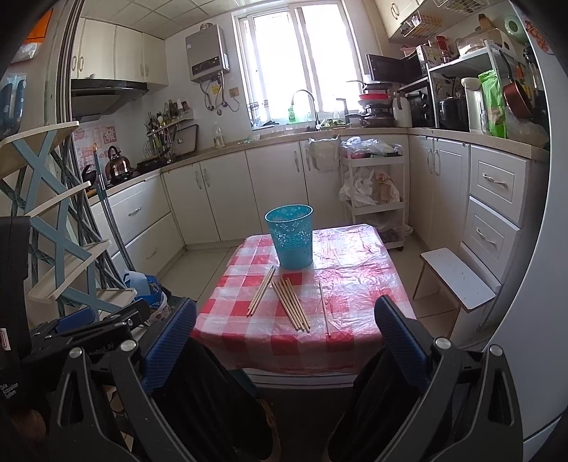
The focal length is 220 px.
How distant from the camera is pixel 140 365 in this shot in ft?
0.198

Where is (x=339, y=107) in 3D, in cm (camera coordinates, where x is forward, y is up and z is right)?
(161.9, 114.2, 46.7)

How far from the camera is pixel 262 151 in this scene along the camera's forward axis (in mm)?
1387

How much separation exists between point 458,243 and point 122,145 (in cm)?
270.3

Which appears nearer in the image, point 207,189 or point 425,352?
point 425,352

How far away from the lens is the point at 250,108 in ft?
5.777

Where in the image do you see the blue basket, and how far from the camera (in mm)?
[290,236], 580 mm

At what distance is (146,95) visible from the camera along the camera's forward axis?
160.8 cm

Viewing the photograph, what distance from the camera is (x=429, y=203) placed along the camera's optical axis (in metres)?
1.084

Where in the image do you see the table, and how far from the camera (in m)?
[366, 284], 0.515 m

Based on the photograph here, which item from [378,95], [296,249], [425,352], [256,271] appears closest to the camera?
[425,352]

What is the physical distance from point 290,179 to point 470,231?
1.144 metres

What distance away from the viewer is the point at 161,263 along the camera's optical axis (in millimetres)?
1498

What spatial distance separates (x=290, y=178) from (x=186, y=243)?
1095 mm

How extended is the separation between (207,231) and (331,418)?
1.587m

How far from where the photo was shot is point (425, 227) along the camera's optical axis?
3.901ft

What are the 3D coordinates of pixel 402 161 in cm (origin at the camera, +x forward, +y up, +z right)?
(107.3, 43.9, 67.4)

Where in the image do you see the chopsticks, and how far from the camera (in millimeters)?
(290, 304), 503 millimeters

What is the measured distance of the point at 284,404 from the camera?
2.022 ft
